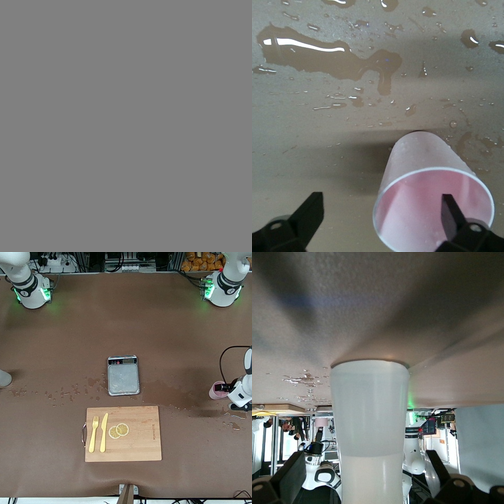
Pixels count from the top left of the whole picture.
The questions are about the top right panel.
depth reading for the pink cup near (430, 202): 18.2 centimeters
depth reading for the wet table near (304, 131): 20.5 centimeters
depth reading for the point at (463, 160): 20.4 centimeters
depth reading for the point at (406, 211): 17.1 centimeters
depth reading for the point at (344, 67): 18.1 centimeters
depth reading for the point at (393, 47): 17.2 centimeters
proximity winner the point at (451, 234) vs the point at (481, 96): the point at (451, 234)
